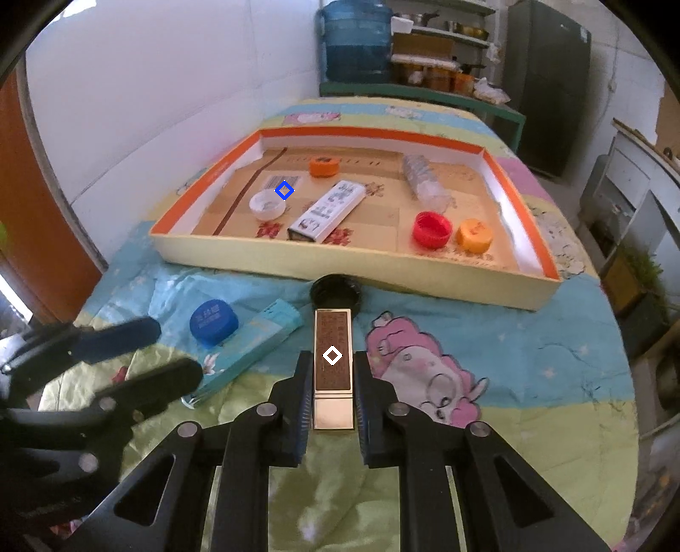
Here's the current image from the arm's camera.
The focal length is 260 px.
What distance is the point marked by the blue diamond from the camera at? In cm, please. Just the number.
23.2

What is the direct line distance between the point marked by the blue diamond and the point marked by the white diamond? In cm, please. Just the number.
17.6

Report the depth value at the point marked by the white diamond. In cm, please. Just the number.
11.5

